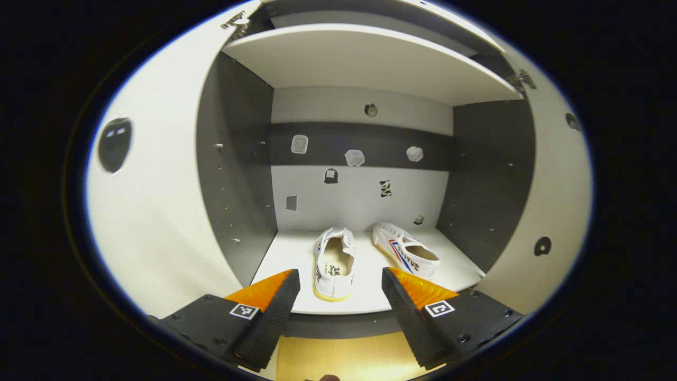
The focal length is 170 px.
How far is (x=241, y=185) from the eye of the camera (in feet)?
0.82

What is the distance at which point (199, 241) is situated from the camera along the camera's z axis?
0.16 meters

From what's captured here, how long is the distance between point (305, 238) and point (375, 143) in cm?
32.7

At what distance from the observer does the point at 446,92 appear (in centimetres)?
26.6

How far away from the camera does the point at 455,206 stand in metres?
0.39

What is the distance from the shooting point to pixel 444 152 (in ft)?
1.30

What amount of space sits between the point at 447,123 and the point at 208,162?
54.3cm

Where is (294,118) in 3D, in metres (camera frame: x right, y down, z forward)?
(-0.102, -0.199, 0.358)

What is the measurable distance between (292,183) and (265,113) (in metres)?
0.20

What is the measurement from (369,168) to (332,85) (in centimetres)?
25.3

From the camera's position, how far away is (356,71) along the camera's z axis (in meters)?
0.25

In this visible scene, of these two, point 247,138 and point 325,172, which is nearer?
point 247,138

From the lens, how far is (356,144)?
38.6 cm

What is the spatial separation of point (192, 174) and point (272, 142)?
10.54 inches

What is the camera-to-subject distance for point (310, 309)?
0.688ft

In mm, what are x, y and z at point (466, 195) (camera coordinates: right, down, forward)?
(330, 9, 342)

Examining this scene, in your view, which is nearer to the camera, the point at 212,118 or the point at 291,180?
the point at 212,118

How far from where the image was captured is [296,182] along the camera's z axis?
41.0 cm

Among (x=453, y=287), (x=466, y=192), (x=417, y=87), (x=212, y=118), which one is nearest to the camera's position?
(x=212, y=118)

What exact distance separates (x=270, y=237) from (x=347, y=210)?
0.22m

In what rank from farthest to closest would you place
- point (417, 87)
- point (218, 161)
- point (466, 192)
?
point (466, 192)
point (417, 87)
point (218, 161)

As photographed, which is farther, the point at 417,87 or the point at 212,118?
the point at 417,87

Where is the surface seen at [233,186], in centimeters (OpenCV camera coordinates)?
(-15.8, -1.1, 22.4)
